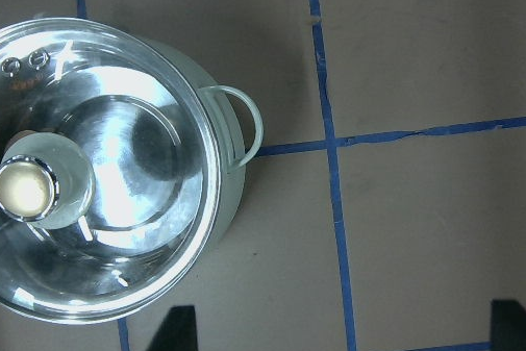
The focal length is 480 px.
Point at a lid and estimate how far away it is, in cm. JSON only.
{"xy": [78, 80], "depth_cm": 44.4}
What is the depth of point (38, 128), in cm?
46.2
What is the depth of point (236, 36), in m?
0.500
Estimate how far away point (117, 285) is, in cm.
40.4
